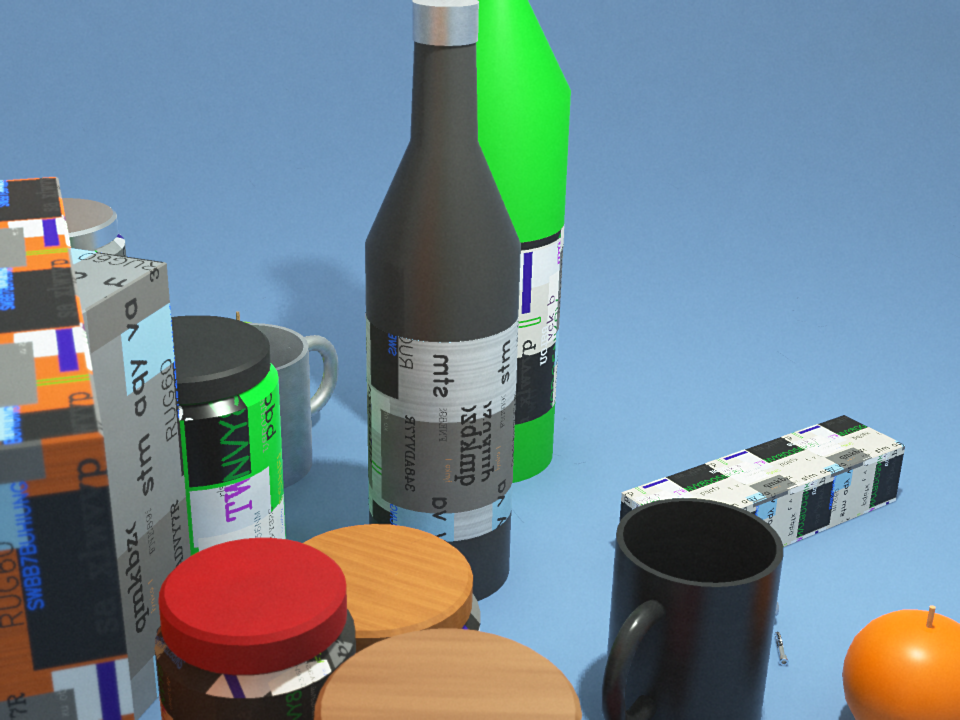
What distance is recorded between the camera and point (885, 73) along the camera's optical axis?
1943mm

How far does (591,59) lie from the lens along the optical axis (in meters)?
1.992

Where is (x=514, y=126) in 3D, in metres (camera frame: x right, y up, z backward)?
(0.019, 0.126, -0.703)

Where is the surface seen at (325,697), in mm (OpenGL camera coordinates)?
(-45, -99, -383)

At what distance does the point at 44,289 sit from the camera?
1.077 feet

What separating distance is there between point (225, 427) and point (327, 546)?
0.113 metres

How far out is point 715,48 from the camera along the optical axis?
2095mm

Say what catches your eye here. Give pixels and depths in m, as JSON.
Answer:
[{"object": "mug", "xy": [691, 621], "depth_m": 0.548}, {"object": "bottle", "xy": [444, 316], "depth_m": 0.609}]

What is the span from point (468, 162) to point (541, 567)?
0.235 m

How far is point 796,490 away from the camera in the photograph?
0.723 m

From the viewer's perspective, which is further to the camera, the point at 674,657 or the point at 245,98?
the point at 245,98

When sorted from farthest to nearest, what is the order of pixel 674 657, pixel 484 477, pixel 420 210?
pixel 484 477 > pixel 420 210 > pixel 674 657

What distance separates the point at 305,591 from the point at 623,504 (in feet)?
1.050

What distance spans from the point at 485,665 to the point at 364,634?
0.106 m

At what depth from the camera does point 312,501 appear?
771 millimetres

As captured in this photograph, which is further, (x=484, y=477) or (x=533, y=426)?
(x=533, y=426)

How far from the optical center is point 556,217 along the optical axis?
2.443ft

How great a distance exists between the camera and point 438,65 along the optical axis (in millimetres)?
584
